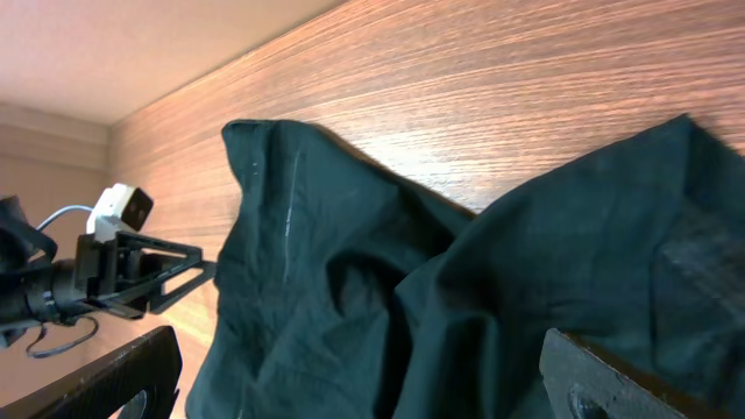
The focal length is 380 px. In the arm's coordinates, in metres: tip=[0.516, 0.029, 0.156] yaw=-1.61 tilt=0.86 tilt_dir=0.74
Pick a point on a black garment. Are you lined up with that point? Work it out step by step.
Black garment: pixel (394, 297)
Going straight down, the gripper lands at: (545, 300)
Error right in the picture: about -0.109 m
Error up in the picture: about -0.005 m
Picture right, in the arm's axes = (cos(yaw), sin(yaw)) = (cos(-1.61), sin(-1.61)) = (-0.039, -0.999)
Picture up, in the arm's axes = (-sin(yaw), cos(yaw)) = (0.999, -0.039)
Move = error right * picture right + error up * picture up = -0.109 * (-0.039, -0.999) + (-0.005) * (0.999, -0.039) = (-0.001, 0.109) m
Goal = tip + move = (0.516, 0.029) + (-0.001, 0.109) = (0.515, 0.138) m
Distance to move = sqrt((-0.001)^2 + 0.109^2) = 0.109 m
Lined up (within 0.02 m)? 0.109 >= 0.02, so no
